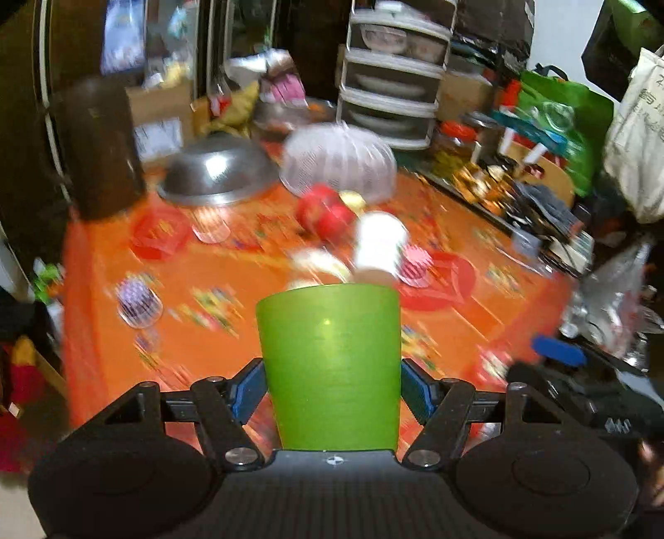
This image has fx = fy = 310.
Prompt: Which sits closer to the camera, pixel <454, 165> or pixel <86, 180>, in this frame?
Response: Pixel <86, 180>, it seems.

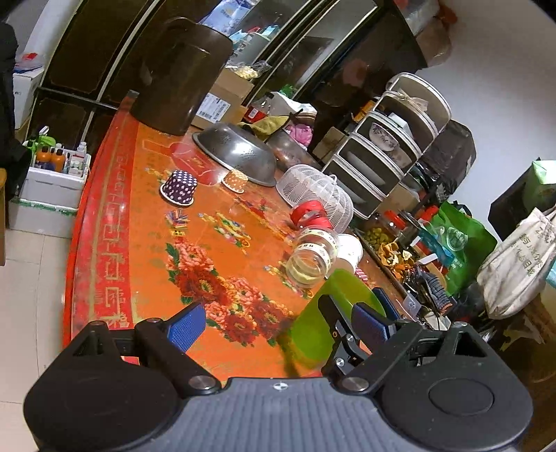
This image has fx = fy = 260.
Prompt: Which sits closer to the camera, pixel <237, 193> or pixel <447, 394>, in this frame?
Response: Pixel <447, 394>, it seems.

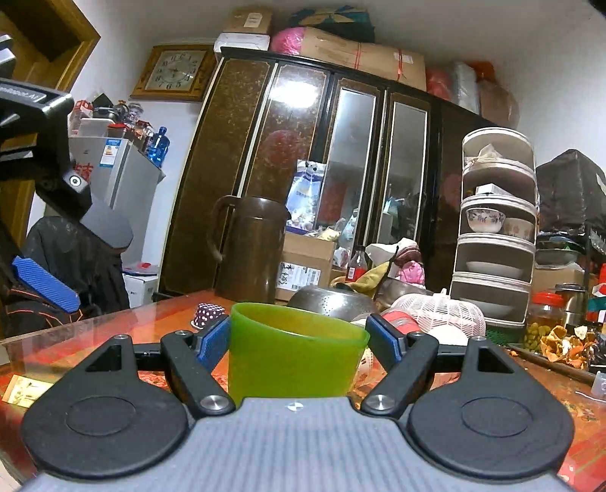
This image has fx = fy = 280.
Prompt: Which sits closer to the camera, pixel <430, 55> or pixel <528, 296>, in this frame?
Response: Pixel <528, 296>, it seems.

